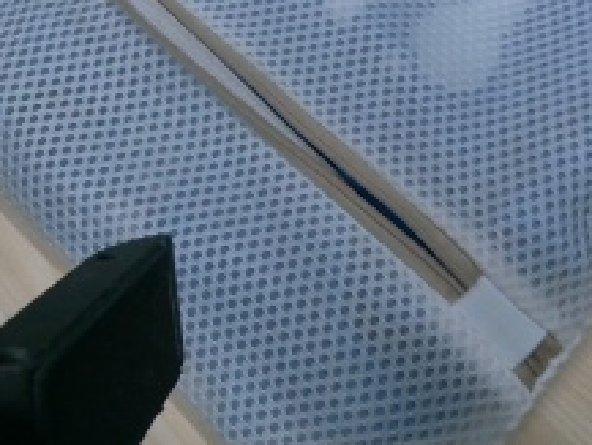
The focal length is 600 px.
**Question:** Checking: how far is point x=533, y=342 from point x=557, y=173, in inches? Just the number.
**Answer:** 2.0

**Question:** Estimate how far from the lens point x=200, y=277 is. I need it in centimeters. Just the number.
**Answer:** 18.1

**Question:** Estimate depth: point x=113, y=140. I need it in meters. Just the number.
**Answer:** 0.200

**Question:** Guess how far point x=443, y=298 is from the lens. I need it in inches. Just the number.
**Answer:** 6.5

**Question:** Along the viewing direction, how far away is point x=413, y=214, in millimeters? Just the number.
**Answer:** 173

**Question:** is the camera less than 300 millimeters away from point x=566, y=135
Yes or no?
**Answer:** Yes

